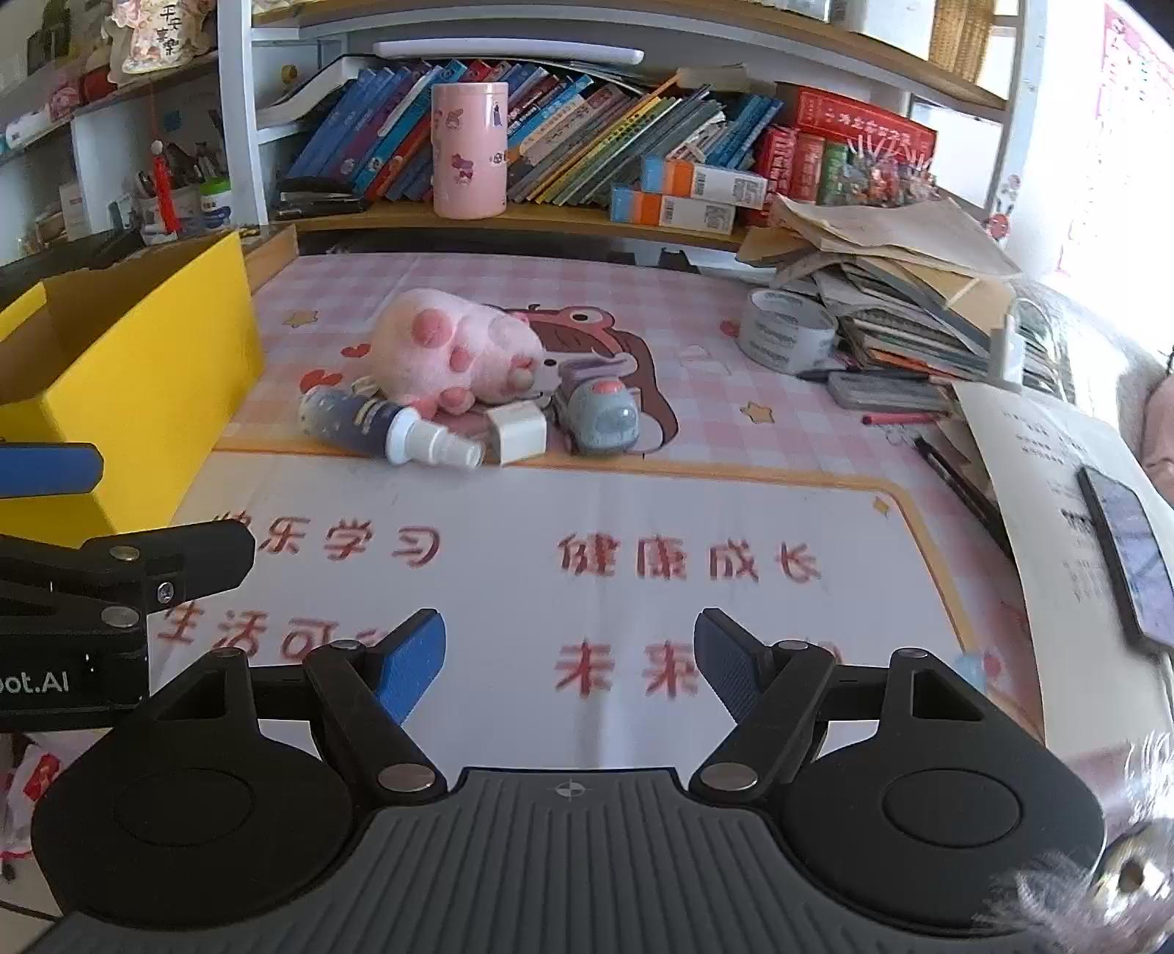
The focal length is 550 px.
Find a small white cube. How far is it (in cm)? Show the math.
Pixel: (517, 434)
Edges: (511, 402), (525, 460)
Span in pixels = √((525 - 511)² + (460 - 402)²) = 60 px
True span ≈ 3.3 cm
Depth = focal length · true span / span in pixels = 550 · 3.3 / 60 = 30.2 cm
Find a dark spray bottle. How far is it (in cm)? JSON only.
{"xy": [366, 422], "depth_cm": 28.6}
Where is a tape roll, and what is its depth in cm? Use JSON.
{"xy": [785, 330], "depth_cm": 39.3}
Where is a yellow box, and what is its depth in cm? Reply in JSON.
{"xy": [147, 366], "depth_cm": 22.6}
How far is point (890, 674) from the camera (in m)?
0.075
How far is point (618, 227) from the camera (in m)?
0.570
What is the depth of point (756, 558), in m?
0.269
